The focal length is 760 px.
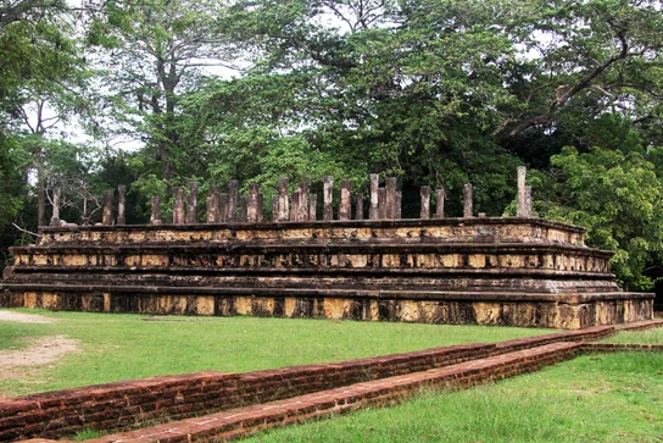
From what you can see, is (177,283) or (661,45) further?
(661,45)

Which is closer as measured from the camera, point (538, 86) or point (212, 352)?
point (212, 352)

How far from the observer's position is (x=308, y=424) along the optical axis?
4862mm

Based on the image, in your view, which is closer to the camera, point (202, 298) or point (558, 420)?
point (558, 420)

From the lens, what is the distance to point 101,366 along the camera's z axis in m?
6.91

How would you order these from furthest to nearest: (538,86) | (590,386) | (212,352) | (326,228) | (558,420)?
(538,86) → (326,228) → (212,352) → (590,386) → (558,420)

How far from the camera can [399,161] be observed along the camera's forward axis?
84.9 ft

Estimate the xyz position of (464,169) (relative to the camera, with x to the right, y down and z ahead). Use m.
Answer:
(4.59, -1.80, 26.19)

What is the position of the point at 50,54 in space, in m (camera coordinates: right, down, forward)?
(-4.24, -2.52, 11.51)

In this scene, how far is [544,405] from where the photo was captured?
216 inches

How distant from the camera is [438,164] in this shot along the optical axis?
84.0 feet

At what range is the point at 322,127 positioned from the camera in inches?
1042

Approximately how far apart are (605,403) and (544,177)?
19.6 metres

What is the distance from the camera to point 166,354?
7959 millimetres

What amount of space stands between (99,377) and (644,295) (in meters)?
14.5

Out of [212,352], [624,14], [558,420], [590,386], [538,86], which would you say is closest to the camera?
[558,420]

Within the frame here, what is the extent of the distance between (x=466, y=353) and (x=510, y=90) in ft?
68.0

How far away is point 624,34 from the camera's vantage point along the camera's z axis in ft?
79.4

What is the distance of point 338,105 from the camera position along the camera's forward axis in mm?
26514

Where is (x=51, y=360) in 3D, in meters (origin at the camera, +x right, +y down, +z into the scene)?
(-2.73, 1.36, 7.43)

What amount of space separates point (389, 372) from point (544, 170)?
22.3 meters

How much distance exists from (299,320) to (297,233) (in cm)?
305

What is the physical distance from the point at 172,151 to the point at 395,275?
18.9 meters
